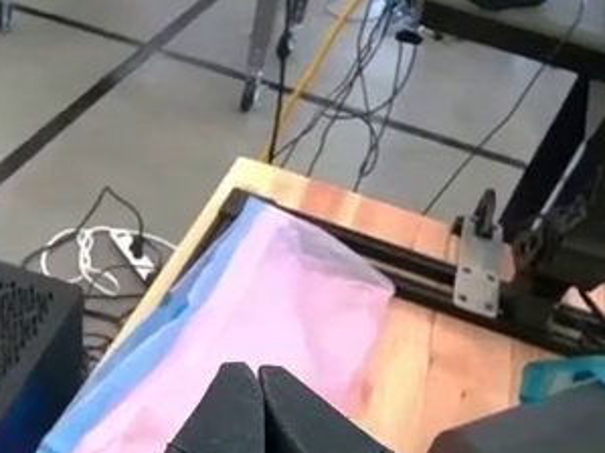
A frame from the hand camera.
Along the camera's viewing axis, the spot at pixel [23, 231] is 1867mm out.
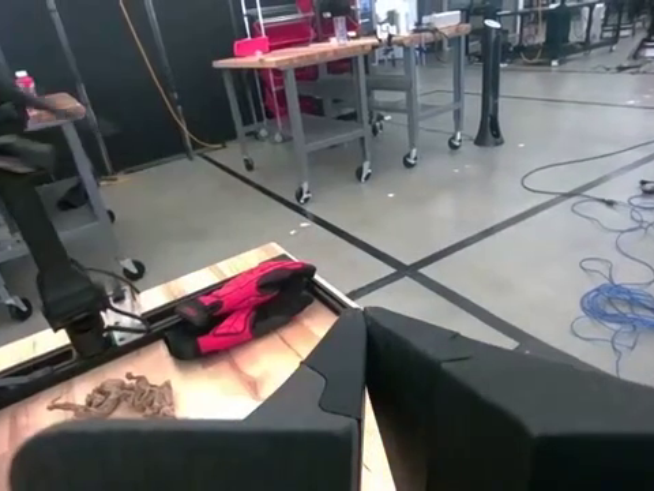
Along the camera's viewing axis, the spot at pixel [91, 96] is 4294mm out.
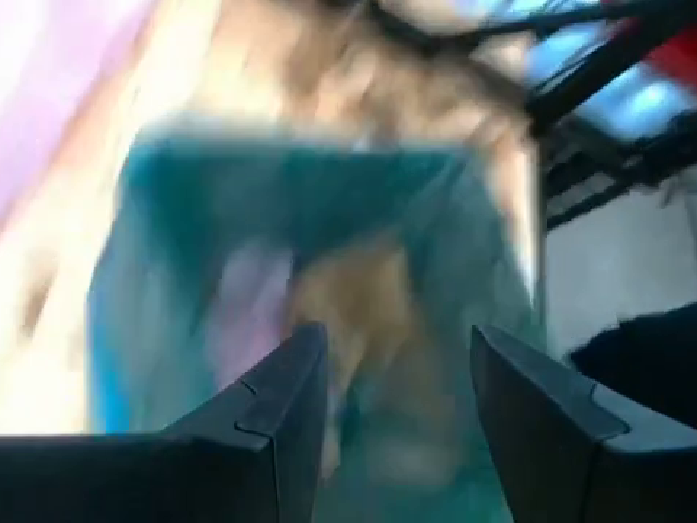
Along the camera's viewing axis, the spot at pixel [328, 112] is 541mm out.
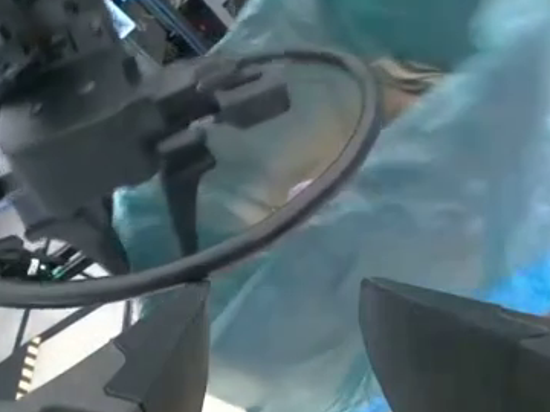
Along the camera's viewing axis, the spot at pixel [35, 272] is 838mm out.
